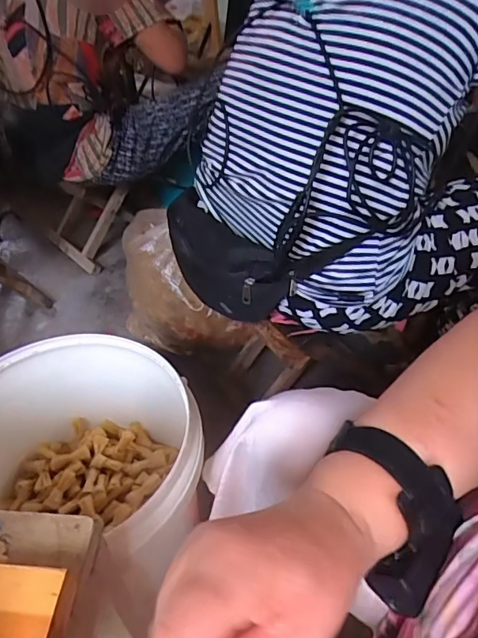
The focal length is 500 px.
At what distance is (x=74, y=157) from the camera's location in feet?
3.617

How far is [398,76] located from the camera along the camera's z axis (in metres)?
0.538

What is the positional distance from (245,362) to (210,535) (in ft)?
2.547

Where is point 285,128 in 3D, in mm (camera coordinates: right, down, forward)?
(55, -226, 592)

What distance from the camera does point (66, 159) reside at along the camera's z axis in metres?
1.104

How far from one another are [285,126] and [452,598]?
1.643 ft

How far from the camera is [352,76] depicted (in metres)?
0.544

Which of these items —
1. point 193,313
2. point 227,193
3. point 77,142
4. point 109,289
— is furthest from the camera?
point 109,289

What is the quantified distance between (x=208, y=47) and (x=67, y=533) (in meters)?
1.297

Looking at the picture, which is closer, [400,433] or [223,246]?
[400,433]

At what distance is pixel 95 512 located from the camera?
0.611m

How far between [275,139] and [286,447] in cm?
38.4

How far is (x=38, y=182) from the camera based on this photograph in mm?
1165

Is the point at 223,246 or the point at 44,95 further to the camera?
the point at 44,95

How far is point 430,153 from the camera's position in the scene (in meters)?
0.623

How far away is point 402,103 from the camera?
0.556 metres

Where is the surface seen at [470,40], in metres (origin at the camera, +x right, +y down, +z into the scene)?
(0.256, -0.308, 0.555)

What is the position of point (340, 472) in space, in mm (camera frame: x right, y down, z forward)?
(56, 85, 274)

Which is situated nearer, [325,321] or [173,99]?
[325,321]

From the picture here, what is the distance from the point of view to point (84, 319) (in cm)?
116.7

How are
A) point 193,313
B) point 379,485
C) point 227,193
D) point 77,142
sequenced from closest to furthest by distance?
point 379,485
point 227,193
point 193,313
point 77,142

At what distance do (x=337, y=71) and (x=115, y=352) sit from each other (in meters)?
0.424

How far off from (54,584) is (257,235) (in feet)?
1.566
